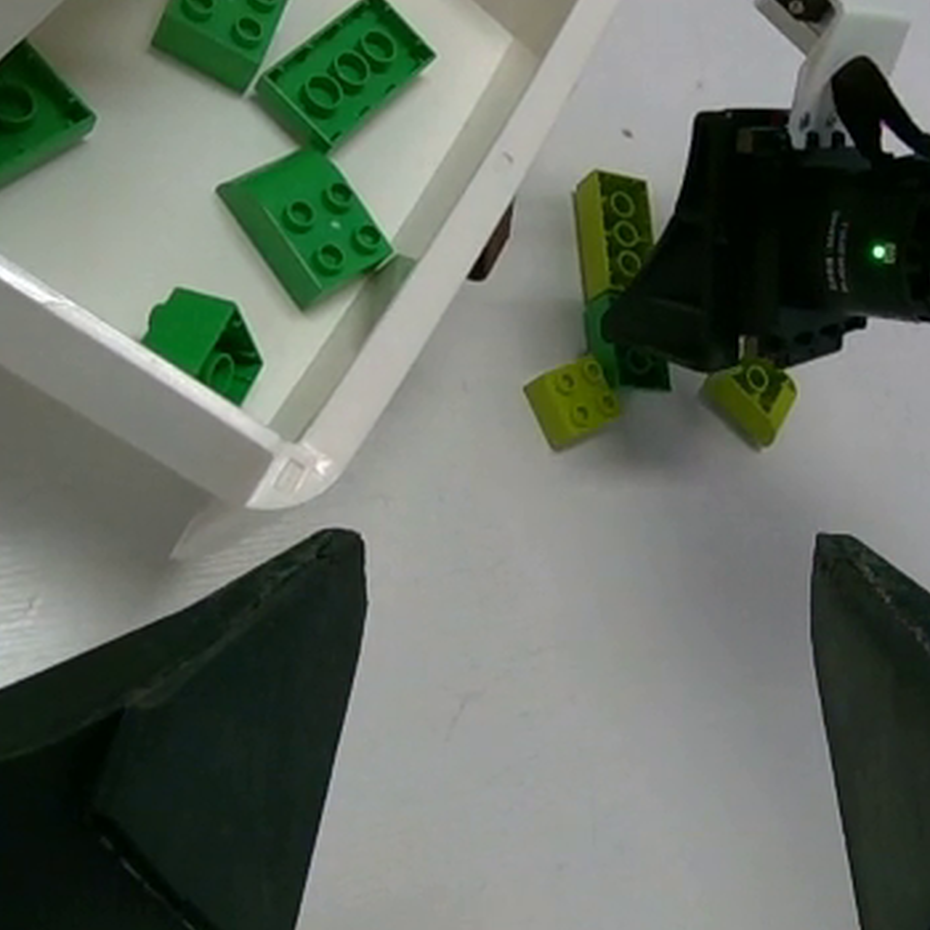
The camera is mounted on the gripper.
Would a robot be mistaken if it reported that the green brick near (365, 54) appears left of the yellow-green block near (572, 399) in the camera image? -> no
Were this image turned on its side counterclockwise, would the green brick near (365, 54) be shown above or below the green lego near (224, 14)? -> above
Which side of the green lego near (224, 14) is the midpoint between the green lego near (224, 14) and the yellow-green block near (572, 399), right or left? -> right
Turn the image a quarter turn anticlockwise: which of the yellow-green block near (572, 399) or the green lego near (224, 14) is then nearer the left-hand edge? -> the green lego
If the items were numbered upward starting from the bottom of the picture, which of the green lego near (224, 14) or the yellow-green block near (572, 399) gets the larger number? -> the green lego
